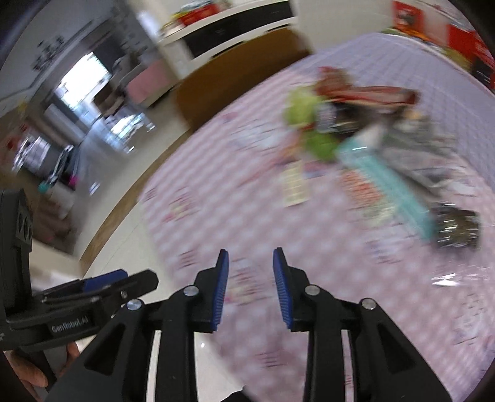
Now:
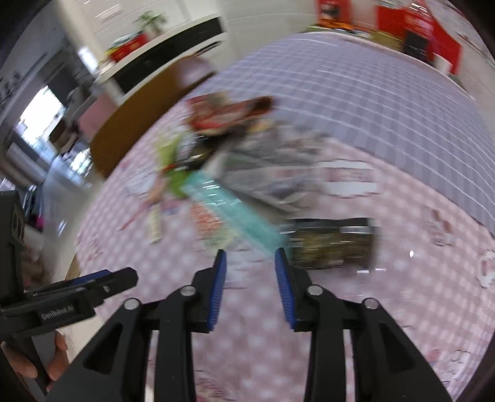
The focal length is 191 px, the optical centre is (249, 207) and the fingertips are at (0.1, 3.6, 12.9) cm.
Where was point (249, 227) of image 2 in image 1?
[406, 203]
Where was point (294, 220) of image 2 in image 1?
[440, 203]
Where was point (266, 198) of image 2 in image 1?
[423, 179]
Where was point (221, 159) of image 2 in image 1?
[378, 133]
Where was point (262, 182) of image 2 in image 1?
[419, 165]
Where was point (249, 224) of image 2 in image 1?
[406, 200]
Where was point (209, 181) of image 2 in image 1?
[368, 151]
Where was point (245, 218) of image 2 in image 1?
[403, 194]
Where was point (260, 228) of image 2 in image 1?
[414, 206]
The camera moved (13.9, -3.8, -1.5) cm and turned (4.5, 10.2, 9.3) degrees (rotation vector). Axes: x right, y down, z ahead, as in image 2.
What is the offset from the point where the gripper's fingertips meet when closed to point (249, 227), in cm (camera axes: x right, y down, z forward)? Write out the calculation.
Same point in image 1: (406, 203)
Lens distortion: too large to triangulate
Depth ≈ 20.1 cm
Right of the camera = (x - centre x) × depth / focal length = (249 - 249) × 20.1 / 191 = 0.0 cm
Down from the camera = (y - centre y) × depth / focal length = (227 - 207) × 20.1 / 191 = 2.1 cm
From the fingertips = (right, down, depth) - fingertips = (0.0, 2.1, 20.1) - (0.1, 3.6, 12.9) = (-0.1, -1.5, 7.2) cm
Is that point where the fingertips would close? no
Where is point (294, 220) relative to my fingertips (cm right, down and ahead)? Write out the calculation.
Same point in image 1: (440, 203)
Lens distortion: too large to triangulate
Depth ≈ 18.2 cm
Right of the camera = (x - centre x) × depth / focal length = (294 - 249) × 18.2 / 191 = 4.3 cm
Down from the camera = (y - centre y) × depth / focal length = (220 - 207) × 18.2 / 191 = 1.2 cm
From the fingertips = (right, down, depth) - fingertips = (4.3, 1.2, 18.2) - (0.1, 3.6, 12.9) = (4.2, -2.4, 5.3) cm
Is that point where the fingertips would close? no
